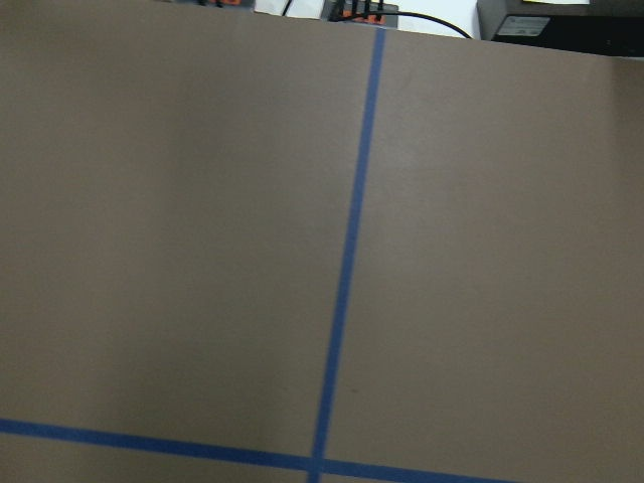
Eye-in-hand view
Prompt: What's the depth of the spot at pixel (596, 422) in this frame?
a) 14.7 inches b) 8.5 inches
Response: a

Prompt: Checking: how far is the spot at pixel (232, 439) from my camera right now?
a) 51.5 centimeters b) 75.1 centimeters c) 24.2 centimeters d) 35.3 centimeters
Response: d

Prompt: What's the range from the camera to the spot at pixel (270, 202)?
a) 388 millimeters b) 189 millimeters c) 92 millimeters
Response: a

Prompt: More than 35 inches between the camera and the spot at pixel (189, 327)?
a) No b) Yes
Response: a

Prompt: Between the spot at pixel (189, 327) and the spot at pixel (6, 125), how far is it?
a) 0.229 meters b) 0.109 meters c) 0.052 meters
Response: a

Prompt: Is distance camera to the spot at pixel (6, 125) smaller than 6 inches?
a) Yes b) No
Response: b

